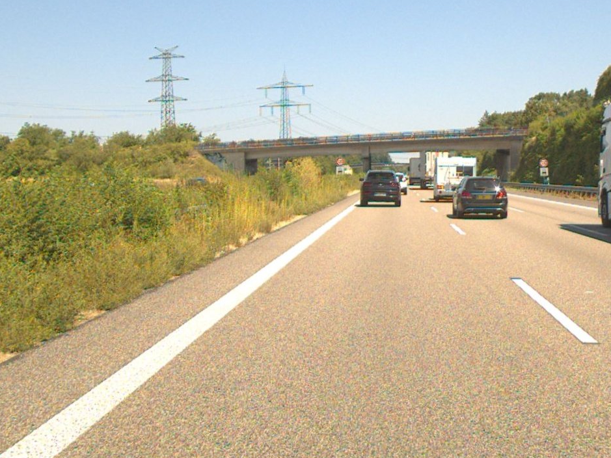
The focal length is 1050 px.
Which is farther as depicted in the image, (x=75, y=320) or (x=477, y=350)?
(x=75, y=320)

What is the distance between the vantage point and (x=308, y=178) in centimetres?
4905

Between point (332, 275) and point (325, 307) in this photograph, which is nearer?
point (325, 307)

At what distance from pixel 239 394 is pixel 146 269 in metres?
7.10

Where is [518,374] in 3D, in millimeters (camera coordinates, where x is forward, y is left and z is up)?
(8007, -1632, -1066)

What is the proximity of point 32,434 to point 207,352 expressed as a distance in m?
2.95

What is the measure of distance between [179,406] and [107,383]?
0.97m

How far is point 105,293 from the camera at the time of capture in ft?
39.4

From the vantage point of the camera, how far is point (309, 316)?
1134 cm

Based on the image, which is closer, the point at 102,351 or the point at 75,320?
the point at 102,351

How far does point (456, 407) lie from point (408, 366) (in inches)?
55.5

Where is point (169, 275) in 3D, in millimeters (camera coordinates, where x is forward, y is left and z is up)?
(15500, 1947, -634)

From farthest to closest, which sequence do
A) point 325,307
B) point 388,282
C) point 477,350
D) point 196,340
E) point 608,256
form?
1. point 608,256
2. point 388,282
3. point 325,307
4. point 196,340
5. point 477,350

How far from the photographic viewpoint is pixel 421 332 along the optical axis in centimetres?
1016

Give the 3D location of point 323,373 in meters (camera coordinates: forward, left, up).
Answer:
(8.21, -0.14, -1.06)

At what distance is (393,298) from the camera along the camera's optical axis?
42.6 ft

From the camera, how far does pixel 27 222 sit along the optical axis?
42.0 feet

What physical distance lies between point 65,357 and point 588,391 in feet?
14.1

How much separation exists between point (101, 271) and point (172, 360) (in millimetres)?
3864

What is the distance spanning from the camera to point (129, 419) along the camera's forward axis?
6.68 meters

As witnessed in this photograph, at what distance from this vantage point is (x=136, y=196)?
17801mm

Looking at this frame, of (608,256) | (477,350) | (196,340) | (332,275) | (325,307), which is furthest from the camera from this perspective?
(608,256)

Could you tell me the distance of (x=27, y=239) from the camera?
12.7 m
